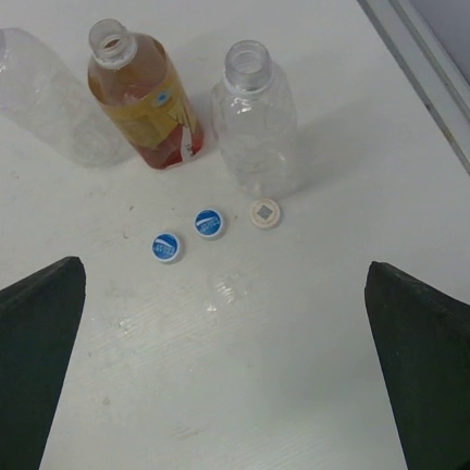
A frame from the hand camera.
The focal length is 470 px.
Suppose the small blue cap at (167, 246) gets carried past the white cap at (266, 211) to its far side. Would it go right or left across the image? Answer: right
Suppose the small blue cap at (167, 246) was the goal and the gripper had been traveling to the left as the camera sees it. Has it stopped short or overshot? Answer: stopped short
